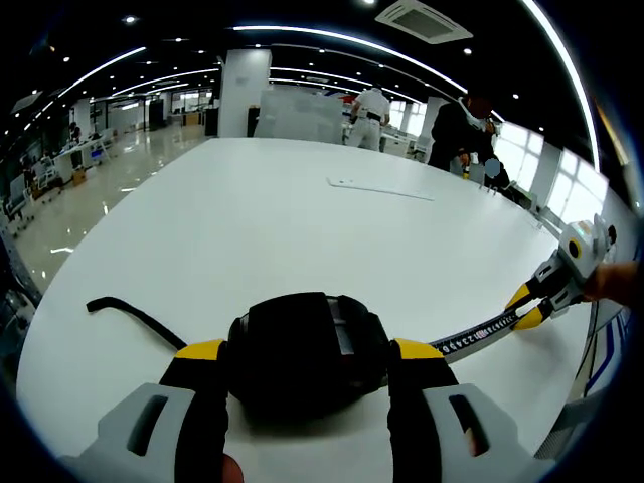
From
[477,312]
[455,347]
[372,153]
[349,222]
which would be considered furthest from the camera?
[372,153]

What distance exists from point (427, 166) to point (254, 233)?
1.139 meters

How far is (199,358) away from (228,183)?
0.390 meters

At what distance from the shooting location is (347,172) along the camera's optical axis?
22.57 inches

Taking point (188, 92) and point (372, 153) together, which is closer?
point (372, 153)

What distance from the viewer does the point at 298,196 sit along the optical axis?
385mm

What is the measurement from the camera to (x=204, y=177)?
0.414m

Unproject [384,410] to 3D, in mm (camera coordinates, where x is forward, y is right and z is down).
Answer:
(116, 49, 122)

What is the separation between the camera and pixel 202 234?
0.251 meters

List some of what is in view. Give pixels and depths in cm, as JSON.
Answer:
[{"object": "case", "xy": [306, 326], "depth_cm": 7.8}]

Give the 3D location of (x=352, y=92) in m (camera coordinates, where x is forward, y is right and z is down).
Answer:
(4.991, 1.007, -4.427)

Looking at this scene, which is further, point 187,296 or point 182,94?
point 182,94

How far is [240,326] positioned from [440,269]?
0.280 m

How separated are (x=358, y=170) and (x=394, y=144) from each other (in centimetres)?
306.5

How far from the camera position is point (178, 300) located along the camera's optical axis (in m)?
0.165

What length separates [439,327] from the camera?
0.610 ft

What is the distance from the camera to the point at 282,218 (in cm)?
31.2

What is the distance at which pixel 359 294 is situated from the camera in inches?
8.41
